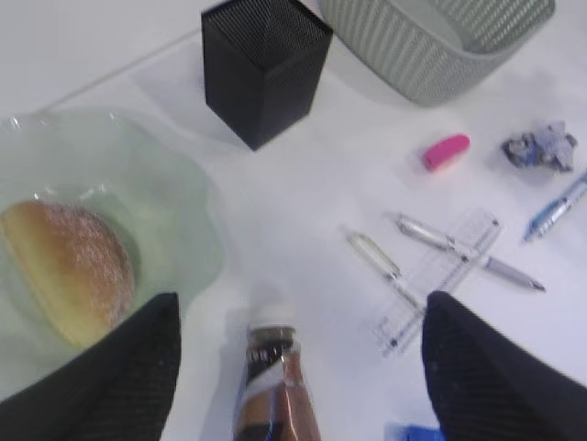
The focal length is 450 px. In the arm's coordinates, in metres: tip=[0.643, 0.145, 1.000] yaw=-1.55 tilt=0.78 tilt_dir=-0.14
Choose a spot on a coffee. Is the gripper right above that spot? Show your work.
Coffee: pixel (275, 387)
Going straight down, the gripper lands at: (253, 366)
Offset right in the picture ≈ 0.014 m
Offset up in the picture ≈ -0.012 m
Picture right, in the arm's axes = (cos(yaw), sin(yaw)) = (cos(-1.55), sin(-1.55)) = (0.021, -1.000)
Picture up, in the arm's axes = (-sin(yaw), cos(yaw)) = (1.000, 0.021)
Move = offset right · picture right + offset up · picture up = 0.014 · (0.021, -1.000) + (-0.012) · (1.000, 0.021) = (-0.012, -0.014) m
New position = tip + move = (0.643, 0.145) + (-0.012, -0.014) = (0.631, 0.131) m
Length of the move = √((-0.012)² + (-0.014)²) = 0.018 m
Lined up (within 0.02 m)? 0.018 < 0.02, so yes
